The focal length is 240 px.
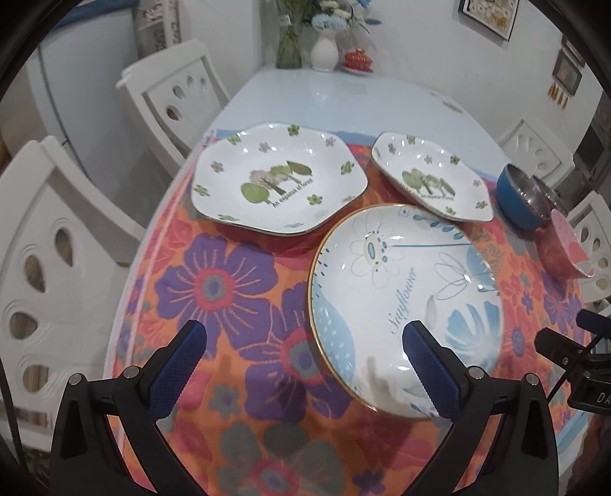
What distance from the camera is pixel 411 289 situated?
200mm

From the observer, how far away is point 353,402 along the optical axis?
0.152 meters

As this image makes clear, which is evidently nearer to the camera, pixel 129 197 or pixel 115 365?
pixel 115 365

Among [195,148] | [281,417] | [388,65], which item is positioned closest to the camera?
[281,417]

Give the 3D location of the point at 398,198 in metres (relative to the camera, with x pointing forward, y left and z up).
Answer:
(0.268, -0.117, 0.070)

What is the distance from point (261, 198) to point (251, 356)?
0.163m

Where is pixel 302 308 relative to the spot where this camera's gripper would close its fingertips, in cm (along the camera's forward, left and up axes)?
(6.1, 0.0, -1.0)

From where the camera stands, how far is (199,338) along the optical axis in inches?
3.89

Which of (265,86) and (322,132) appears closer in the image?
(322,132)

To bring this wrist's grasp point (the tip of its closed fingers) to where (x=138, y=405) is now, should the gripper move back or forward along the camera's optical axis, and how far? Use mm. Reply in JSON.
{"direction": "back", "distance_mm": 84}

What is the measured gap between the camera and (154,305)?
0.178 metres

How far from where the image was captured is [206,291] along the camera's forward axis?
19.1 cm

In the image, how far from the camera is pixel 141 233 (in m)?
0.314

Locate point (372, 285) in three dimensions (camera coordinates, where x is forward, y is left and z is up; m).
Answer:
(0.200, -0.062, -0.027)

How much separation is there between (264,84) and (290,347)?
2.066 feet

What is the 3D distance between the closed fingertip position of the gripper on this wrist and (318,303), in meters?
0.041

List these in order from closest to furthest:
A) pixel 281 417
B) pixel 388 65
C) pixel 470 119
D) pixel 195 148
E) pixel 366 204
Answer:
pixel 281 417, pixel 366 204, pixel 195 148, pixel 470 119, pixel 388 65

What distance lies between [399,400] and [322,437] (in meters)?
0.064

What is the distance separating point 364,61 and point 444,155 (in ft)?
1.834

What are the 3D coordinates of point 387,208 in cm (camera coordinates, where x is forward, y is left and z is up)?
(22.0, -8.3, 4.6)

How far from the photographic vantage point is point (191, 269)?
0.200 m

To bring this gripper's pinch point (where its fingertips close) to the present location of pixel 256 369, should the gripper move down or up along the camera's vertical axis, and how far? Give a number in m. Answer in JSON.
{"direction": "down", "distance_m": 0.053}

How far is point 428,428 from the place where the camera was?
13.6 cm

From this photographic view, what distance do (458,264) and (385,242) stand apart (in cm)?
8.9

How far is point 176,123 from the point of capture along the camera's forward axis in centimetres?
36.6

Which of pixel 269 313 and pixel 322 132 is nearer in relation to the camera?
pixel 269 313

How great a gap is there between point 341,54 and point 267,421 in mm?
959
